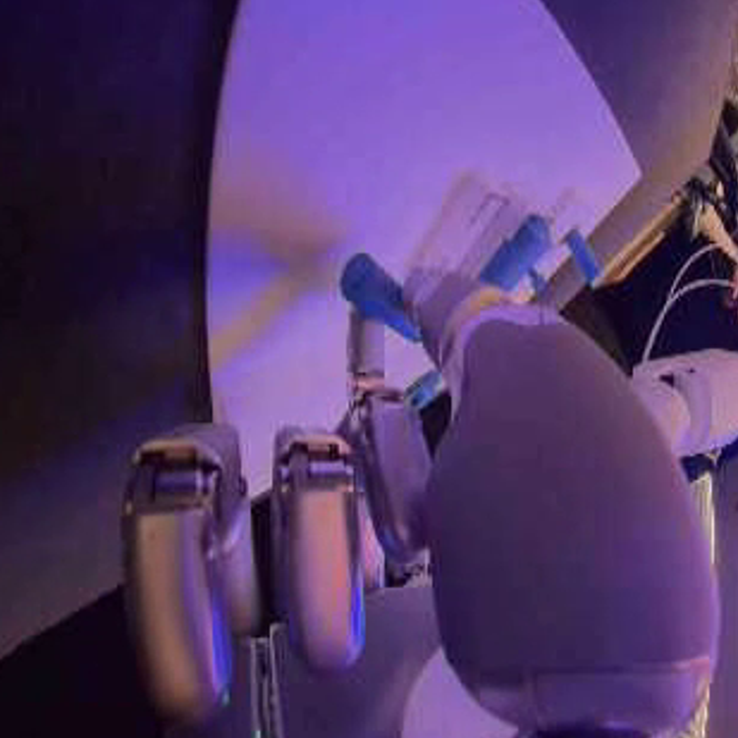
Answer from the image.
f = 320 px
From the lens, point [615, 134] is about 6 in away.
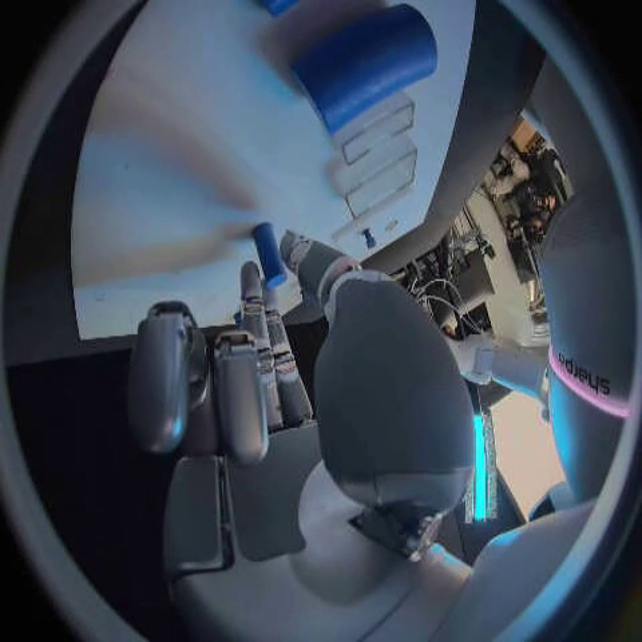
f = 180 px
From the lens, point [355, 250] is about 11 in away.
